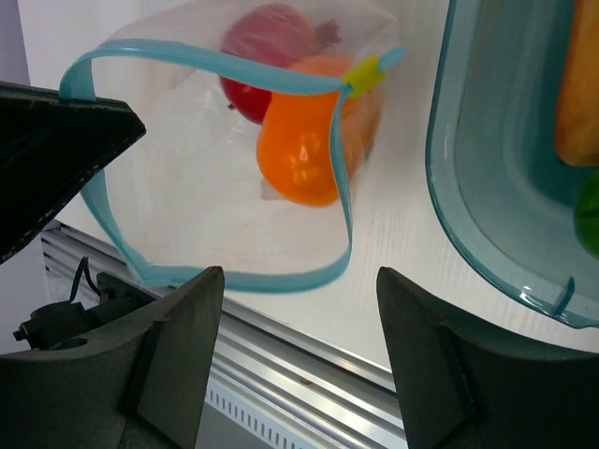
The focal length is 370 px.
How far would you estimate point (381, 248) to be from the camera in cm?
29.8

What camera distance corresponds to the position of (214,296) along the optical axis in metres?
0.135

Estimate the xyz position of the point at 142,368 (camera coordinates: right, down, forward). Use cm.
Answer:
(-3.3, 2.9, 7.6)

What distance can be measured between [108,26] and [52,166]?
38.8 centimetres

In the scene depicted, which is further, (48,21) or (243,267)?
(48,21)

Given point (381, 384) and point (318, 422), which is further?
point (318, 422)

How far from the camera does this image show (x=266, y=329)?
39.7cm

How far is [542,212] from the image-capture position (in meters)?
0.223

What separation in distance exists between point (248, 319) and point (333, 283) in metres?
0.129

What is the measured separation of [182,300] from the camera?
104 mm

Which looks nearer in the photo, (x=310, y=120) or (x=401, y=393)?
(x=401, y=393)

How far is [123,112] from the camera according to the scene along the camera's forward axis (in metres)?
0.153

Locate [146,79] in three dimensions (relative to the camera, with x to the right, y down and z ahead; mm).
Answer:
(-178, -170, 414)

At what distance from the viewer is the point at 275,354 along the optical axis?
396mm

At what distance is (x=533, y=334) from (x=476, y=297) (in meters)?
0.042

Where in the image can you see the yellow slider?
[363,71]

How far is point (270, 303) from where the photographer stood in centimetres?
38.3

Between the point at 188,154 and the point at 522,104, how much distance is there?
0.314 meters
